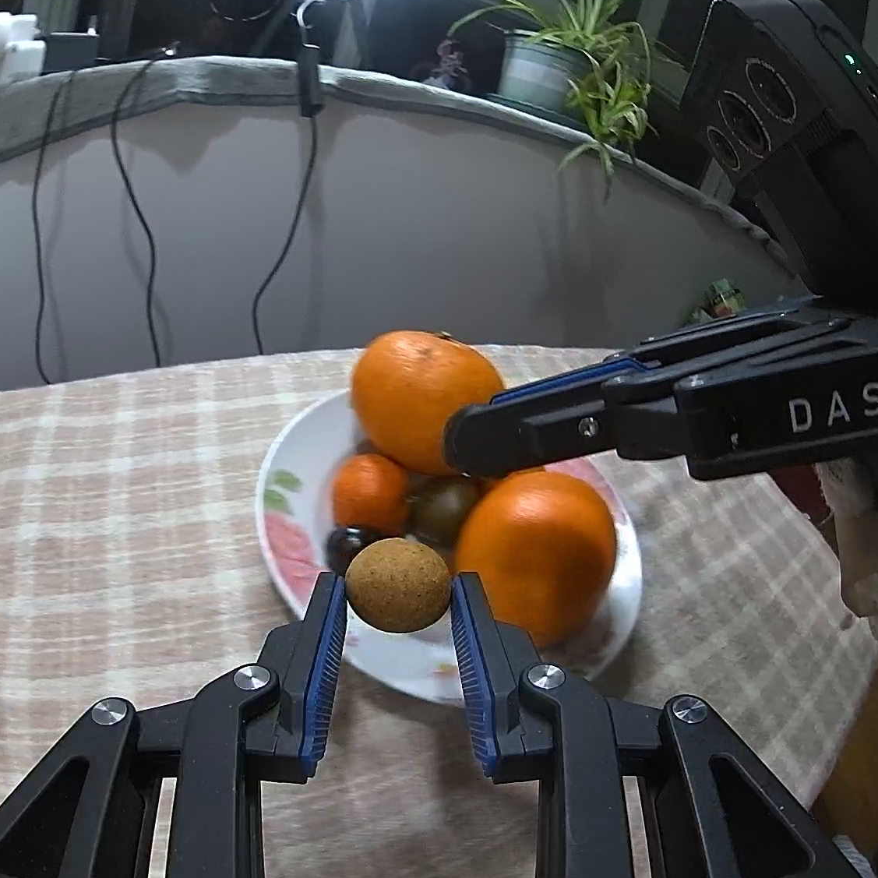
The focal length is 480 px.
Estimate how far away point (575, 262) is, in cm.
57.4
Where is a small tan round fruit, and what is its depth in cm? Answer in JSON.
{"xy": [399, 585], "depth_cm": 11.3}
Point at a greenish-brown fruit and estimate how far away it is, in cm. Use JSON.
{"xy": [446, 507], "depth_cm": 20.9}
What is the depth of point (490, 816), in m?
0.140
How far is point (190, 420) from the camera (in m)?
0.252
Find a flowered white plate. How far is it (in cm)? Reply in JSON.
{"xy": [284, 491], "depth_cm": 19.7}
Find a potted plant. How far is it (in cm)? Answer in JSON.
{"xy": [553, 63], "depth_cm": 39.5}
